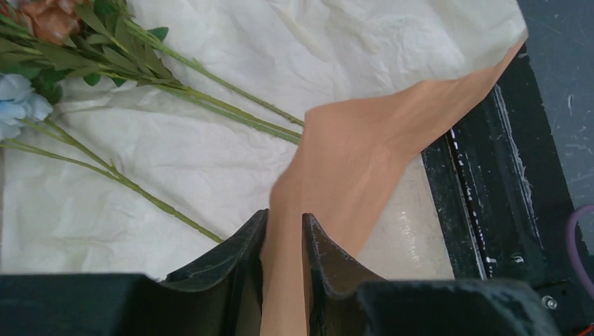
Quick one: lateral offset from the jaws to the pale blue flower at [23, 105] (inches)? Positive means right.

-10.0

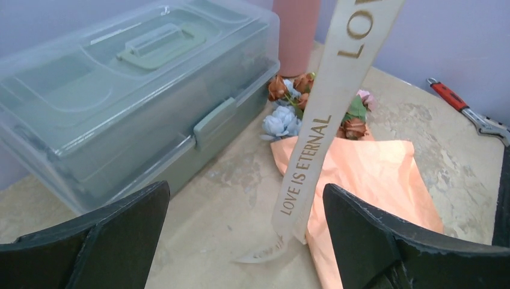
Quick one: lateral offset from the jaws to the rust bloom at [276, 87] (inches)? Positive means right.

+1.7

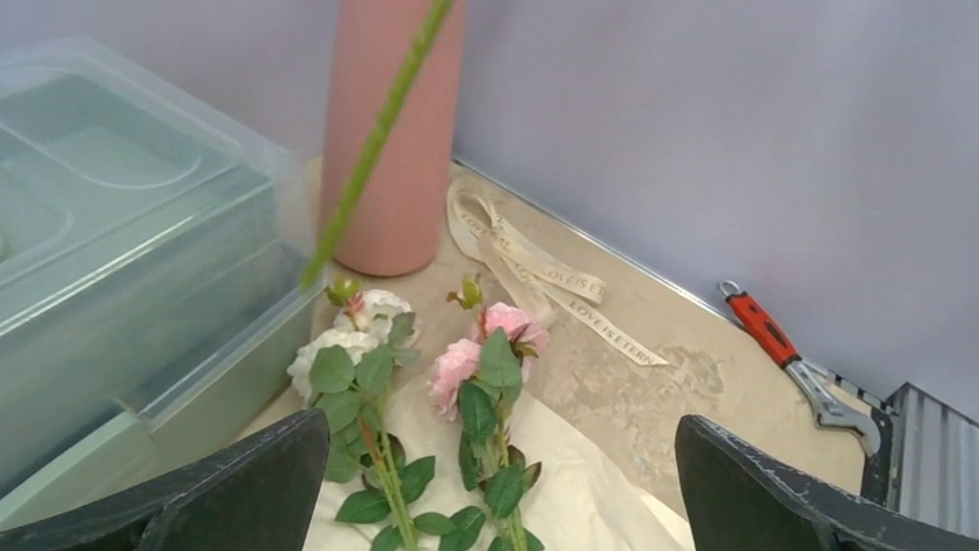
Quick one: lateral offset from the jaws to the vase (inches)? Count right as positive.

-5.1

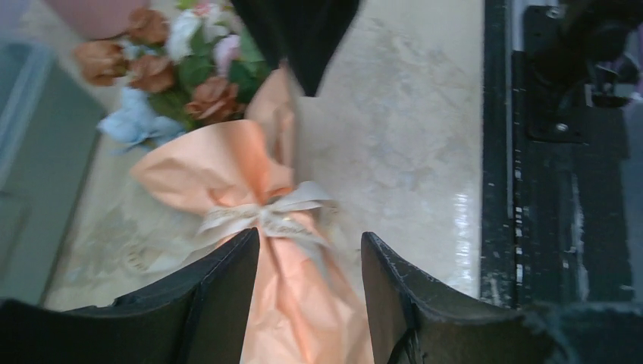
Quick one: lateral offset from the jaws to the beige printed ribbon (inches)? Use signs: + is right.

-7.3

